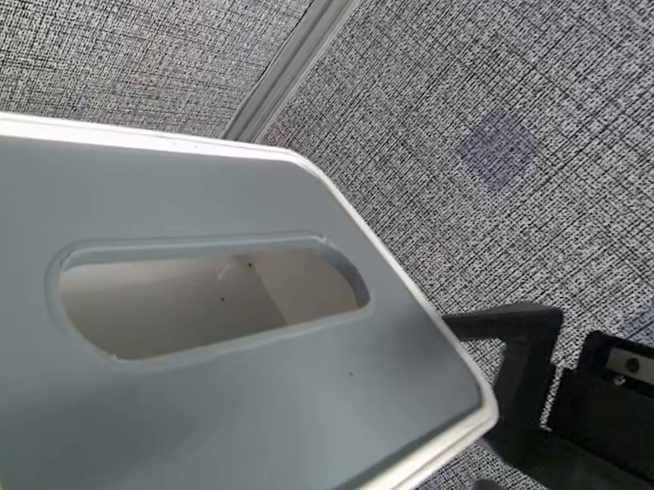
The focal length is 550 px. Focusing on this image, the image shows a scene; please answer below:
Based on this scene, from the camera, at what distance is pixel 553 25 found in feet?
2.112

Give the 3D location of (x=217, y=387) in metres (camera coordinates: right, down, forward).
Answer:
(-0.026, 0.031, 0.128)

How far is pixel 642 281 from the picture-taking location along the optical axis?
644mm

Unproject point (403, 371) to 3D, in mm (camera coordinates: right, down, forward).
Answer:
(21, 36, 187)

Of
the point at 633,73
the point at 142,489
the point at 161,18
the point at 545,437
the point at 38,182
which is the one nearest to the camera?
the point at 142,489

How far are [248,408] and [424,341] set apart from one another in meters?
0.091

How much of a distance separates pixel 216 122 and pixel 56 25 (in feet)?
1.084

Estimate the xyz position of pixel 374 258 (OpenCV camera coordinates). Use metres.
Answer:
(0.015, 0.004, 0.224)

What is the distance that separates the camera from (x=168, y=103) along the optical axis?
68.0cm

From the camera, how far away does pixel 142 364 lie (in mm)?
118

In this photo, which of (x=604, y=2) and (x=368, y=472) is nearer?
(x=368, y=472)

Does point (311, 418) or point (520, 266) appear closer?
point (311, 418)

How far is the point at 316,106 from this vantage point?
0.777 metres

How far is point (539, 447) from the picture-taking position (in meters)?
0.256

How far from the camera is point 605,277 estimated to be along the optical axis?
65.7cm

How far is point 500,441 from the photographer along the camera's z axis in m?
0.257

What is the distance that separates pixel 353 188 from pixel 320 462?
2.118 feet

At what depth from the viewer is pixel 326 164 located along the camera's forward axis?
784 mm

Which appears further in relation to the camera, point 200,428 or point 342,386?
point 342,386

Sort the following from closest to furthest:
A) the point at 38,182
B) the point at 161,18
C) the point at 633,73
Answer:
1. the point at 38,182
2. the point at 161,18
3. the point at 633,73

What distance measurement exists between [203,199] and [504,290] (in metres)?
0.578

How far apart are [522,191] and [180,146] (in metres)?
0.558

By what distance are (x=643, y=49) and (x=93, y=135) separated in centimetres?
60.6
